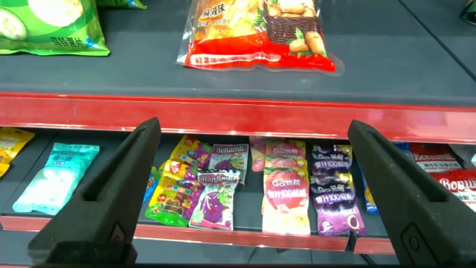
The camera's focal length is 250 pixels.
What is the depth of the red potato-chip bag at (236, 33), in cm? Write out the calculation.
Physical size ≈ 16.4 cm
Edges: (185, 32), (323, 37)
Apparent size = √((323 − 185)² + (37 − 32)²) = 138 px
Depth = focal length × physical size ÷ apparent size = 250 × 16.4 ÷ 138 = 29.7 cm
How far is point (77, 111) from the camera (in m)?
0.277
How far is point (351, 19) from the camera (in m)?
0.381
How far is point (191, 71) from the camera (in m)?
0.291
